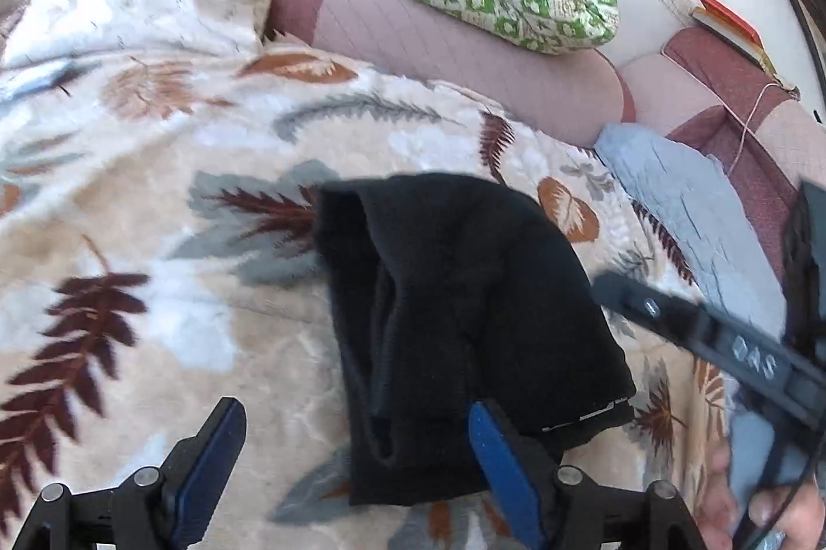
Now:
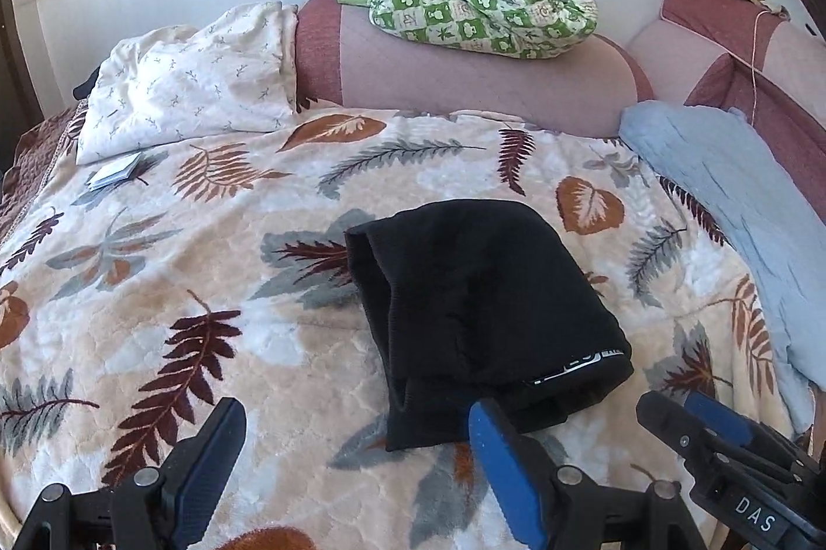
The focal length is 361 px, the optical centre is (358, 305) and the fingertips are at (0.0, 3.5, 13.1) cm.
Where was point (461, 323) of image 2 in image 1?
[469, 339]
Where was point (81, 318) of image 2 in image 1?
out of view
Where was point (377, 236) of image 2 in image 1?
[375, 204]
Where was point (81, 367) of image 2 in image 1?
out of view
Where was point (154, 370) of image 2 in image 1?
[27, 353]
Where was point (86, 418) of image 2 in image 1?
out of view
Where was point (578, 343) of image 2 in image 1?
[590, 384]
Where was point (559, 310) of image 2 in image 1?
[577, 340]
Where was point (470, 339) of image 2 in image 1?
[478, 363]
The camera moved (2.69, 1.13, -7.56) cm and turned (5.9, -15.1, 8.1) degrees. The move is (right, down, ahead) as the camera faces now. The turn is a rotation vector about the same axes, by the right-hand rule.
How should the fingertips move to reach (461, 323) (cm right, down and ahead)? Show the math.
Same point in image 1: (469, 339)
Lens distortion: small
With the camera's turn undone = (469, 339) rotated by (-5.9, 15.1, -8.1) degrees = (595, 358)
Shift in x = 595 − 461 = 134 px
Pixels from centre = 595 − 358 = 237 px
Depth = (focal length × move right − pixels from centre × move ahead) / shift = (361 × 2.69 − 237 × (-7.56)) / 134 = (971.09 − (-1791.72)) / 134 = 2762.81 / 134 = 20.6 cm
Right of the camera ≈ 6.1 cm
Down from the camera ≈ 1.1 cm
From the fingertips = (right, down, depth) − fingertips = (6.1, 1.1, 20.6) − (0.0, 3.5, 13.1) = (6.1, -2.4, 7.5) cm
Between the fingers? no
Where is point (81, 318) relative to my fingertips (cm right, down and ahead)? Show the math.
Same point in image 1: out of view, so can't triangulate
Depth by eye ≈ 24.4 cm
Right of the camera ≈ -24.0 cm
Down from the camera ≈ 1.1 cm
From the fingertips = (right, down, depth) − fingertips = (-24.0, 1.1, 24.4) − (0.0, 3.5, 13.1) = (-24.0, -2.4, 11.3) cm
Between the fingers? no
